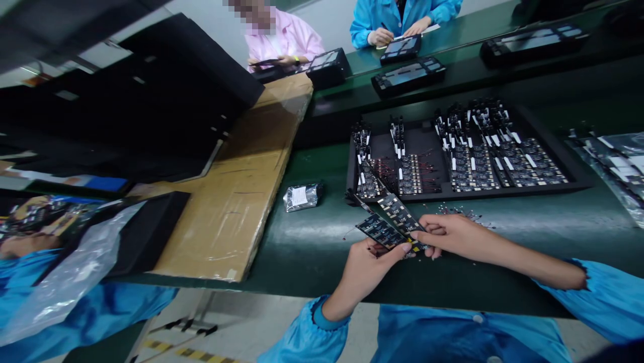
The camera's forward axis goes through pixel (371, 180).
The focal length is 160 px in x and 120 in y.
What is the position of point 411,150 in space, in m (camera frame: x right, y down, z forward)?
(0.100, -0.100, 0.398)

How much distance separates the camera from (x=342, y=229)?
0.36 m

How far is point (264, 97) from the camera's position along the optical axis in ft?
2.71

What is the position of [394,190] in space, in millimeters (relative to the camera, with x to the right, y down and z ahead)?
(49, 28, 346)

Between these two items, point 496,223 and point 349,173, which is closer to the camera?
point 496,223

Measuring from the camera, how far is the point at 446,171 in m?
0.35

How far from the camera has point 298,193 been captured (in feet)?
1.38

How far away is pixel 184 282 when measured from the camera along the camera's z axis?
0.41 m

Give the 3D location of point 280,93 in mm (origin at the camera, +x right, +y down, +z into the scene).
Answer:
(-470, -592, 803)

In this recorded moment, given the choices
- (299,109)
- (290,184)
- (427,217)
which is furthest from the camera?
(299,109)

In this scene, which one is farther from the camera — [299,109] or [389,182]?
[299,109]

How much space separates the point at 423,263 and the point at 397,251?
75 millimetres

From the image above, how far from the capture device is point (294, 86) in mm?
792

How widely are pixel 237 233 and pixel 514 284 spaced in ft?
2.03

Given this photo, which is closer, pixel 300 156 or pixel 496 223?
pixel 496 223

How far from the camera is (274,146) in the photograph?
567 millimetres

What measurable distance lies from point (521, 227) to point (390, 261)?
244mm

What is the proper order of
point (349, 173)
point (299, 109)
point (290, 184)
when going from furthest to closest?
point (299, 109), point (290, 184), point (349, 173)

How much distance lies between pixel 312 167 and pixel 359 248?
36.1cm

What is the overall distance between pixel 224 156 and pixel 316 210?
0.56 meters

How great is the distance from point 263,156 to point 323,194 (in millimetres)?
321

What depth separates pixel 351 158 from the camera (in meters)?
0.41

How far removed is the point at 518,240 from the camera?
272mm
